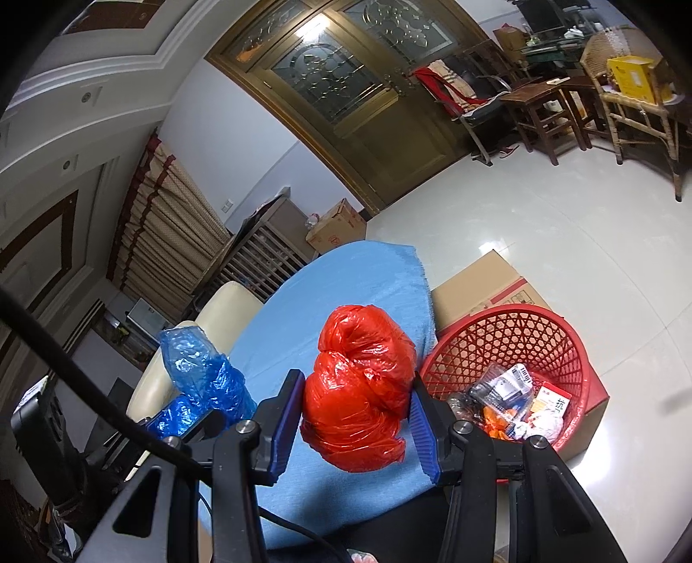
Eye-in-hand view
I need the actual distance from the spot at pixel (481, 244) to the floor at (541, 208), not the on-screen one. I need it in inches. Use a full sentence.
The segment joining the spot at pixel (481, 244) and the floor at (541, 208) has a length of 17.0 inches.
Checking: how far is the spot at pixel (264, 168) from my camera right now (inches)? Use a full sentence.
Along the camera's viewing axis, the spot at pixel (264, 168) is 96.9 inches out.
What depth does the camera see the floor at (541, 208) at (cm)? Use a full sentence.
The floor at (541, 208) sits 111.2 centimetres from the camera.
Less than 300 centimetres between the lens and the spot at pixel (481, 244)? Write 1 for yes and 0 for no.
1
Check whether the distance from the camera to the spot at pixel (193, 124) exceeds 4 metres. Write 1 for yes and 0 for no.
0
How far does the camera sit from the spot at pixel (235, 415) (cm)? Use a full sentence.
The range from the camera to the spot at pixel (235, 415) is 20.1 centimetres.
